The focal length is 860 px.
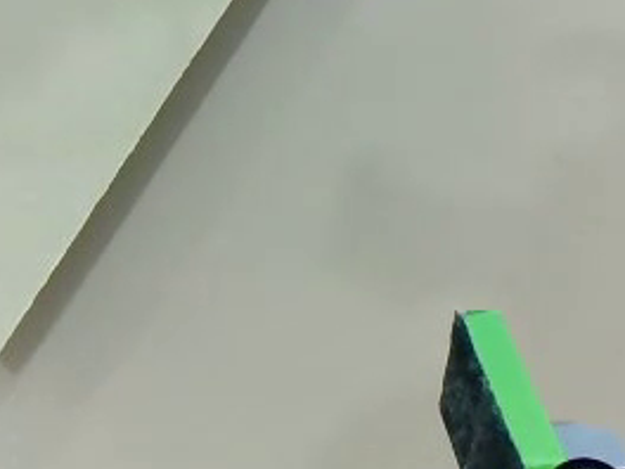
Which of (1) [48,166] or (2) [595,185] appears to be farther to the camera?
(2) [595,185]

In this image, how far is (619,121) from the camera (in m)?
0.40

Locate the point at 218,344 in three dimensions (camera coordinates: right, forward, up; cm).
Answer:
(-4.0, 37.1, -4.8)

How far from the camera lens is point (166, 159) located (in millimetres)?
371

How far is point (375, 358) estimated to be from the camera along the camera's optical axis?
37.9 centimetres

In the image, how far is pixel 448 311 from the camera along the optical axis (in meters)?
0.38

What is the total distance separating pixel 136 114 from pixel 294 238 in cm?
9.0

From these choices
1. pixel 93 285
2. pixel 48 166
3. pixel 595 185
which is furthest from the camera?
pixel 595 185

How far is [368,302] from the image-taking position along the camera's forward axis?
38.0 centimetres

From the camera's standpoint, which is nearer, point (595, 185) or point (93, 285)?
point (93, 285)

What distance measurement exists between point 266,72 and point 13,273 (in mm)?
143

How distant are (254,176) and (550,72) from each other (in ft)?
0.49

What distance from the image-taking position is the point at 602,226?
1.297 ft

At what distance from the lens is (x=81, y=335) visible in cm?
36.4

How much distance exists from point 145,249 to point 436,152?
137mm

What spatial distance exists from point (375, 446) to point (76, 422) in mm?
132

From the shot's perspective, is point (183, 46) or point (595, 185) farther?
point (595, 185)

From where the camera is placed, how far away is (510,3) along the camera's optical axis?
15.55 inches

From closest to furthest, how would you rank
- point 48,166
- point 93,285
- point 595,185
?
point 48,166, point 93,285, point 595,185

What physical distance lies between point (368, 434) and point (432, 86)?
0.16 metres

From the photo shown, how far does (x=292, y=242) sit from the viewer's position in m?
0.38

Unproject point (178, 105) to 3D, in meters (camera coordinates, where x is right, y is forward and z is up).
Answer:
(-0.059, 0.373, 0.057)

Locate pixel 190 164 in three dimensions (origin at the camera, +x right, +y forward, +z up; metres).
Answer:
(-0.053, 0.373, 0.030)
